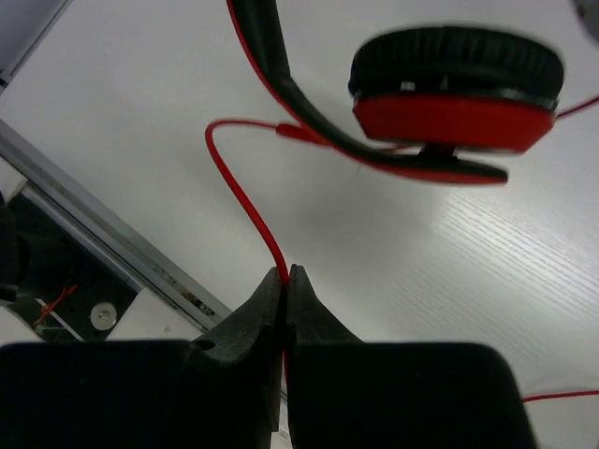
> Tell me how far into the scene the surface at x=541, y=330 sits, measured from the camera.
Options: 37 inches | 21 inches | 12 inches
12 inches
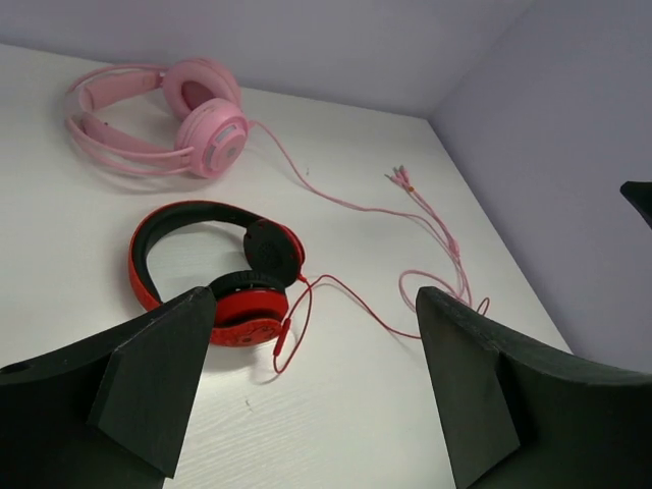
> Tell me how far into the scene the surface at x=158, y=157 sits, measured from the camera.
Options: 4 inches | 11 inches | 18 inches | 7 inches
18 inches
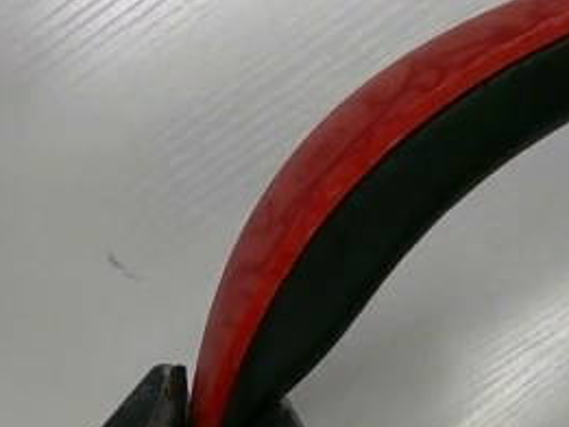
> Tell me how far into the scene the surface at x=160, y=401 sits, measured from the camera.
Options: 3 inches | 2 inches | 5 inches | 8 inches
5 inches
